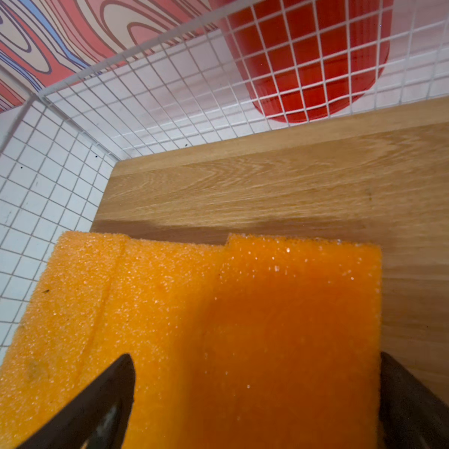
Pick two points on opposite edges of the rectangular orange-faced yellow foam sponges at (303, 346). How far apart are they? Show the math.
Physical size ≈ 6.9 cm
Endpoints: (202, 340), (379, 351)
Apparent size = √((379 - 202)² + (351 - 340)²) = 177 px
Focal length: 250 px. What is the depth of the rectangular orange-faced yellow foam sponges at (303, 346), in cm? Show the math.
Depth = focal length · physical size / apparent size = 250 · 6.9 / 177 = 9.7 cm
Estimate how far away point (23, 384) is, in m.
0.14
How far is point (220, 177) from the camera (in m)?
0.17
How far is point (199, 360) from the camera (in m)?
0.11
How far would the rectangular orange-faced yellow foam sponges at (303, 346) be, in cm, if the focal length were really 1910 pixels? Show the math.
Depth = focal length · physical size / apparent size = 1910 · 6.9 / 177 = 74.5 cm
